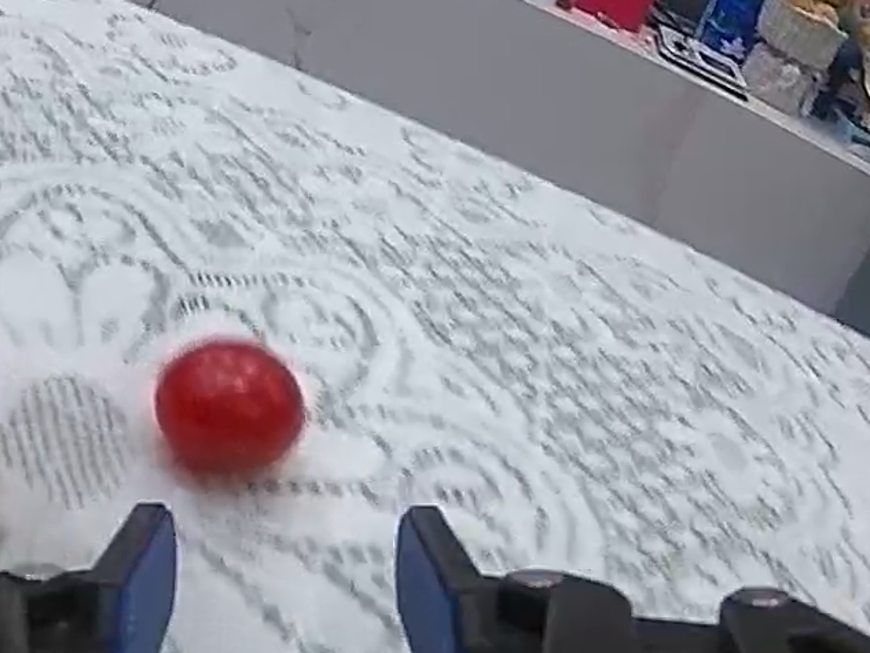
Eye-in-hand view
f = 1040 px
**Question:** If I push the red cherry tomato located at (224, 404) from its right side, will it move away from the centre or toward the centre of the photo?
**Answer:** away from the centre

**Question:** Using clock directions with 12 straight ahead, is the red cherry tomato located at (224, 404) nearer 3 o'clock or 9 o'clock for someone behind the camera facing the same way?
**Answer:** 9 o'clock

